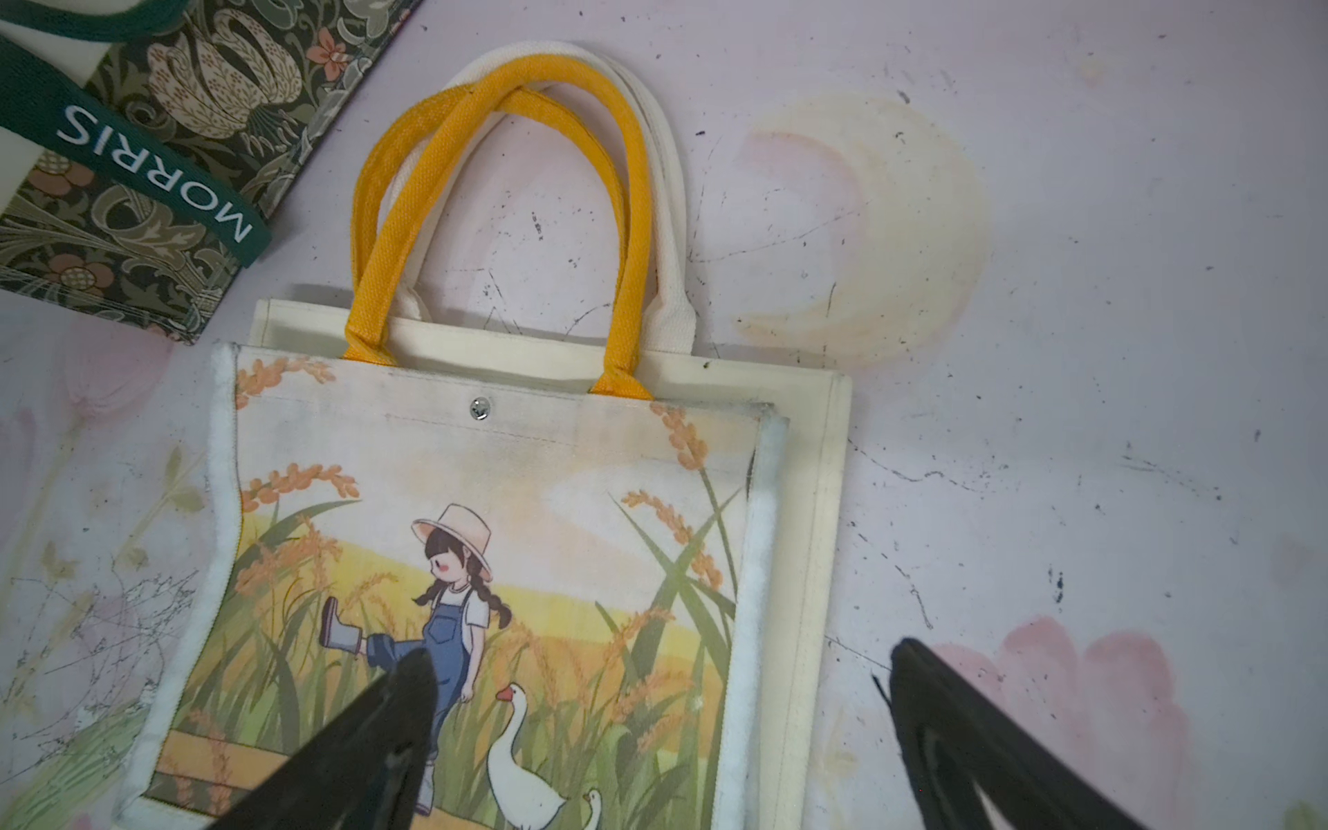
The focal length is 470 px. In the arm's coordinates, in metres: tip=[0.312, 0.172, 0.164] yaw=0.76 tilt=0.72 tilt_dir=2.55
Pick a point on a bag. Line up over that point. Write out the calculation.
Bag: pixel (541, 534)
Spot straight below the gripper: (708, 591)
Offset right in the picture ≈ -0.087 m
Offset up in the picture ≈ 0.022 m
Picture right, in the arm's axes = (cos(yaw), sin(yaw)) = (cos(0.76), sin(0.76)) = (0.725, 0.689)
Picture up, in the arm's axes = (-sin(yaw), cos(yaw)) = (-0.689, 0.725)
Move = offset right × picture right + offset up × picture up = -0.087 × (0.725, 0.689) + 0.022 × (-0.689, 0.725) = (-0.078, -0.044) m
Target = tip + move = (0.312, 0.172) + (-0.078, -0.044) = (0.234, 0.128) m
Length of the move = √((-0.078)² + (-0.044)²) = 0.090 m
Lined up before the move (within 0.02 m)? 0.090 ≥ 0.02, so no
